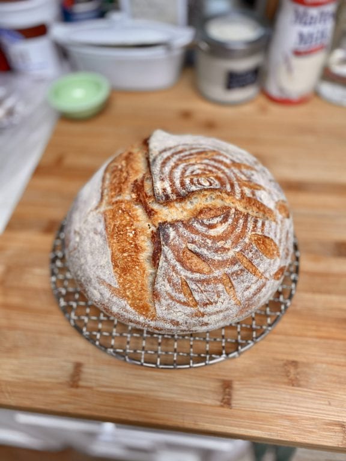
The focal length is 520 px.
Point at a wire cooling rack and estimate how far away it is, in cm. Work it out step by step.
Location: (164, 344)
Edge pixels: (65, 315), (268, 331)
Apparent size = sqrt((268 - 65)^2 + (331 - 315)^2) = 204 px
True size ≈ 22.4 cm
Depth = focal length * true size / apparent size = 520 * 22.4 / 204 = 57.1 cm
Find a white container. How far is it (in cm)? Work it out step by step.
Location: (125, 56)
Edge pixels: (55, 39), (182, 58)
Apparent size = sqrt((182 - 55)^2 + (58 - 39)^2) = 128 px
True size ≈ 19.1 cm
Depth = focal length * true size / apparent size = 520 * 19.1 / 128 = 77.6 cm
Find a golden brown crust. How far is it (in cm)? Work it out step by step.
Location: (185, 236)
Edge pixels: (71, 263), (288, 209)
Apparent size = sqrt((288 - 71)^2 + (263 - 209)^2) = 224 px
True size ≈ 22.9 cm
Depth = focal length * true size / apparent size = 520 * 22.9 / 224 = 53.2 cm
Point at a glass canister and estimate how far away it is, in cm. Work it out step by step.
Location: (231, 57)
Edge pixels: (221, 102), (241, 11)
Apparent size = sqrt((241 - 221)^2 + (102 - 11)^2) = 93 px
True size ≈ 13.5 cm
Depth = focal length * true size / apparent size = 520 * 13.5 / 93 = 75.5 cm
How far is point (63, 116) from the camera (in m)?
0.799
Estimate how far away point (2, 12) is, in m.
0.749
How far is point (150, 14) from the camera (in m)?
0.791
